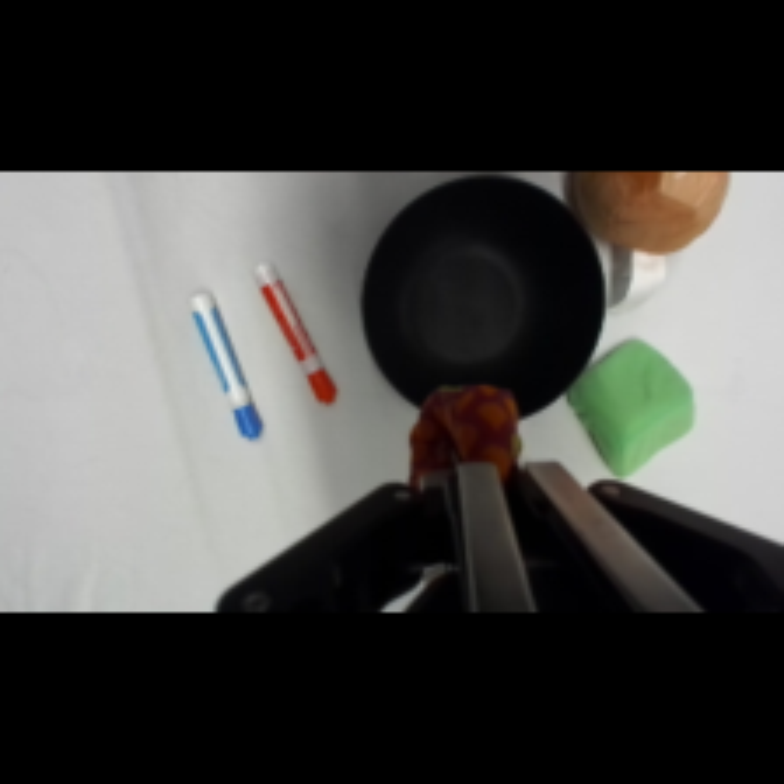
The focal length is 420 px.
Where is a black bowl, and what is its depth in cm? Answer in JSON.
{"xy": [495, 281], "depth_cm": 36.0}
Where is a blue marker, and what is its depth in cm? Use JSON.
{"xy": [211, 323], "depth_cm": 34.1}
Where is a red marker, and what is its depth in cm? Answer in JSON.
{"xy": [274, 288], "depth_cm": 34.0}
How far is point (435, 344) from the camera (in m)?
0.364
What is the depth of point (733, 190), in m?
0.366
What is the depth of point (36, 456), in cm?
36.1
